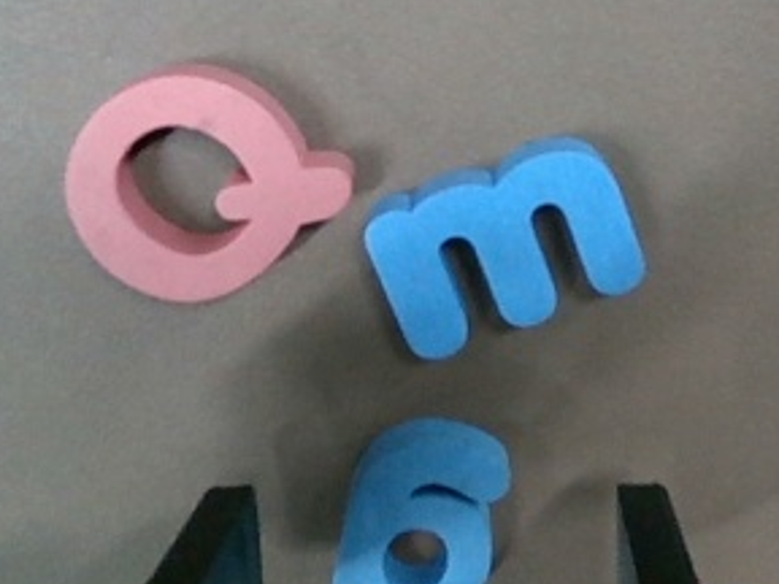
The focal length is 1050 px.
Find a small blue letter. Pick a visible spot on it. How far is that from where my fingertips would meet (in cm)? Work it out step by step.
Where the fingertips would meet: at (437, 528), depth ≈ 16.4 cm
Small blue letter: at (420, 523), depth ≈ 16.1 cm
Forward = object depth − fingertip depth = 16.1 − 16.4 = -0.3 cm
Right of the fingertips ≈ -0.2 cm
Down from the fingertips ≈ -0.2 cm
Distance = √(forward² + right² + down²) = √((-0.3)² + (-0.2)² + (-0.2)²) = 0.4 cm
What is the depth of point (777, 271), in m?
0.161
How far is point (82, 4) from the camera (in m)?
0.145
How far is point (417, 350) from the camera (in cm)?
15.4
